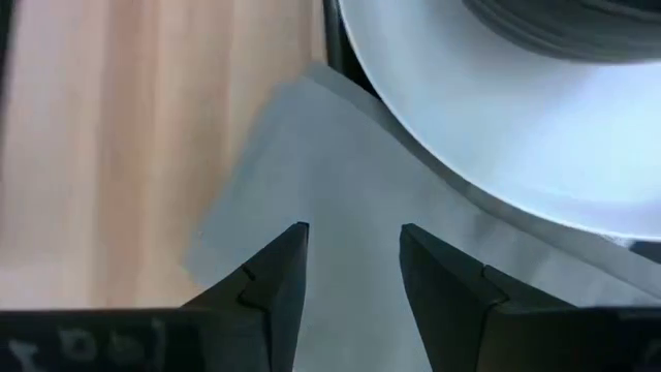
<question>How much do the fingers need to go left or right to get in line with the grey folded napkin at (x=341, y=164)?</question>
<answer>left by 4 mm</answer>
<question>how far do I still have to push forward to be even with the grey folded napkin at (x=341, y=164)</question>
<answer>71 mm</answer>
